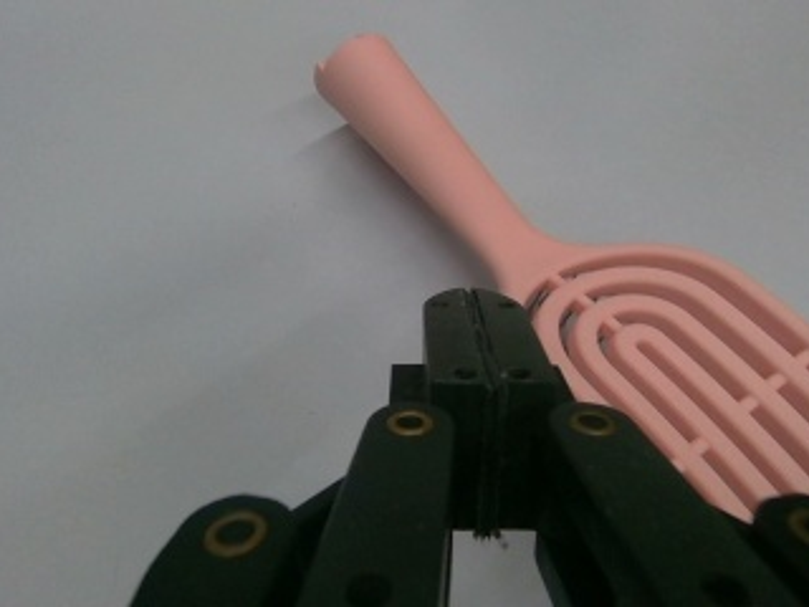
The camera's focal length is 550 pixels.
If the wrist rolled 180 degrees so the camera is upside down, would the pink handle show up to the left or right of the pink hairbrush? Right.
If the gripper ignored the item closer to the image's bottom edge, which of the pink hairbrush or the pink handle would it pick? The pink handle.
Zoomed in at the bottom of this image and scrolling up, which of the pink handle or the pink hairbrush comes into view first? The pink hairbrush.
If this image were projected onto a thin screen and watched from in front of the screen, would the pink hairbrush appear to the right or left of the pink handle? Right.
